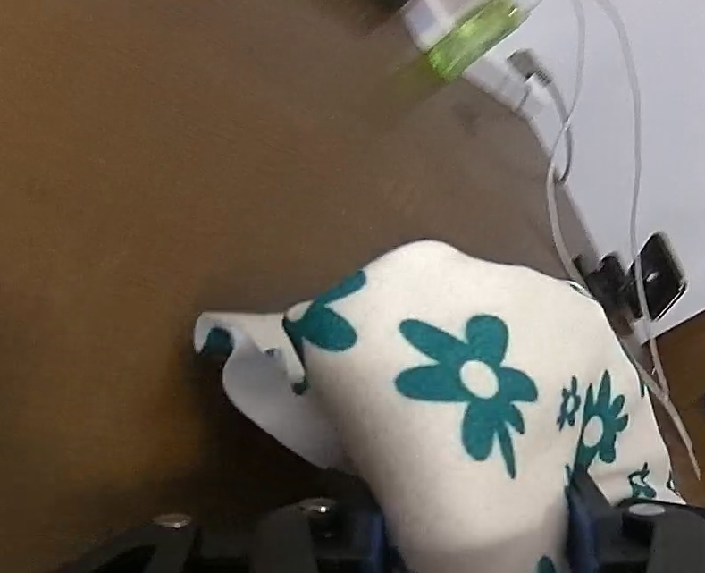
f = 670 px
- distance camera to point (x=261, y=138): 11 inches
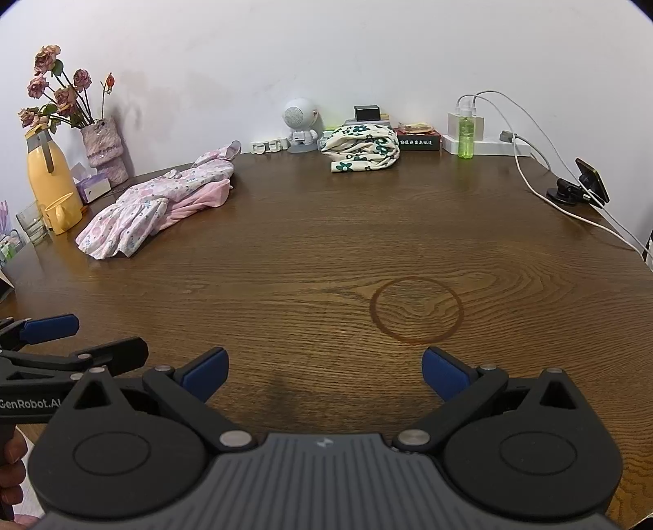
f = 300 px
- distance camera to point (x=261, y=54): 24 inches
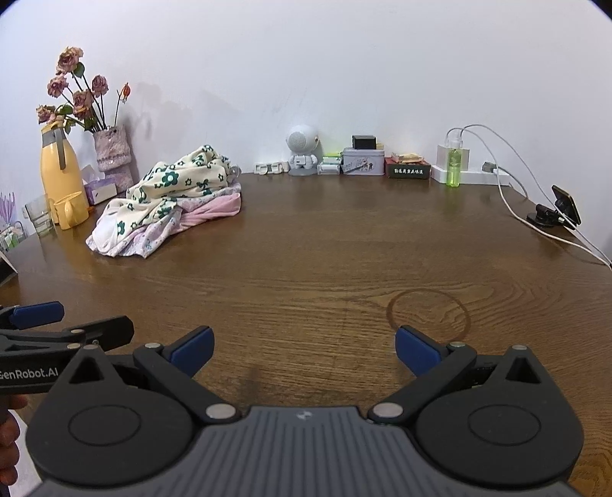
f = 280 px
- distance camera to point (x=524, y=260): 12 inches
